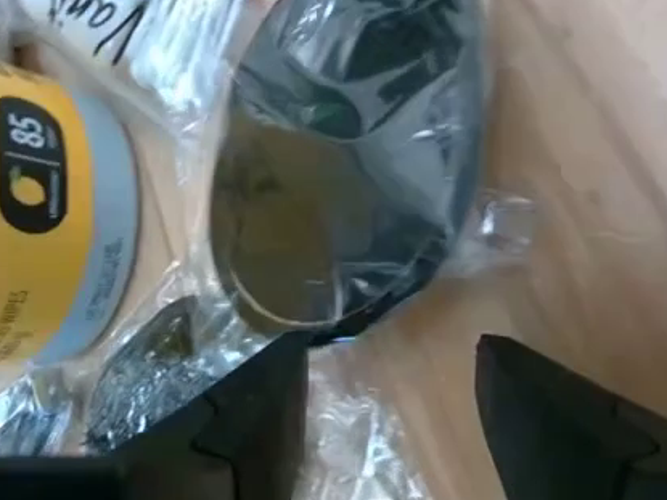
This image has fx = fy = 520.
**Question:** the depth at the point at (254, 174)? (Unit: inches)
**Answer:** about 4.8 inches

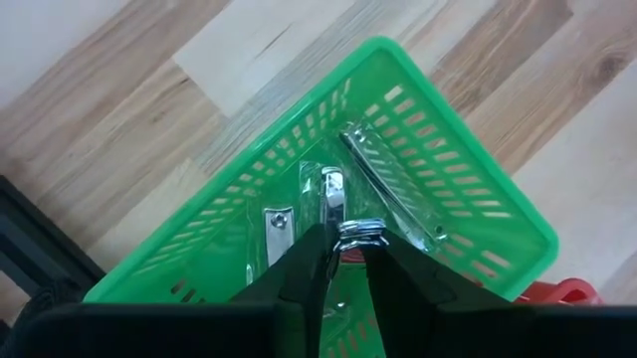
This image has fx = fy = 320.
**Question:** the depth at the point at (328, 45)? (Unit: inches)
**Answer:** about 6.9 inches

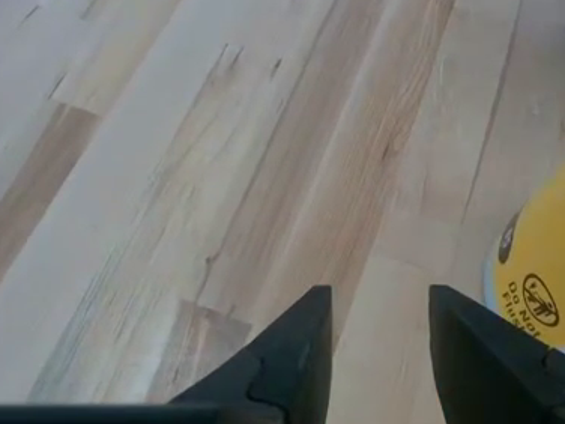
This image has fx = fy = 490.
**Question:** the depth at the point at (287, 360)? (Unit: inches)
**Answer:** about 2.7 inches

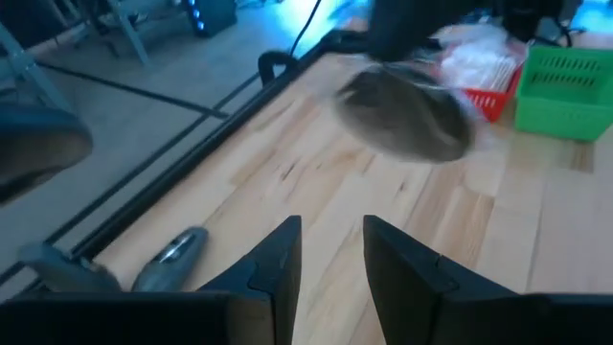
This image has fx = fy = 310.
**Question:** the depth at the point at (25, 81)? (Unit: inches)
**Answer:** about 108.8 inches

